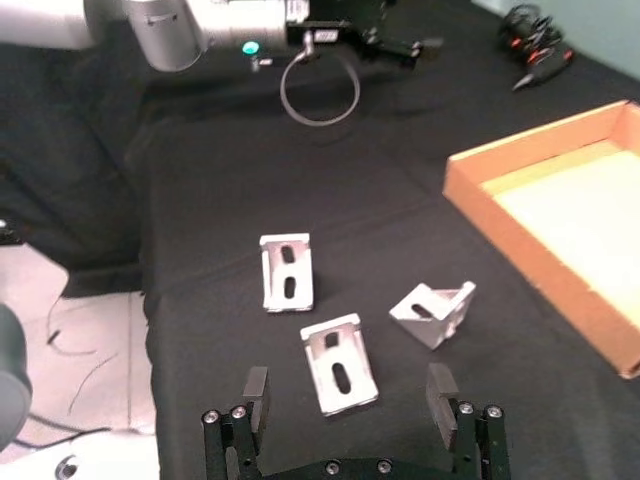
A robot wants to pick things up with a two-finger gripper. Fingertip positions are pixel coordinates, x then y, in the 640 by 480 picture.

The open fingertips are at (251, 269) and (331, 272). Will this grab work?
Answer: Yes

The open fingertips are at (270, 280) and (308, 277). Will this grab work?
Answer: No

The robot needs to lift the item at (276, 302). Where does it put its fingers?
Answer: [[252, 280], [327, 277]]

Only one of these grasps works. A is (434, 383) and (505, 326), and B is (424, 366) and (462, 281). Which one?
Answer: B

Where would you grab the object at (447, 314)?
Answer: [[400, 337], [453, 287]]

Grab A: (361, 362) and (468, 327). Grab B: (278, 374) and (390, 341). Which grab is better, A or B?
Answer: B

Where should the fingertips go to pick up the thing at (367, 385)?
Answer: [[296, 383], [381, 355]]

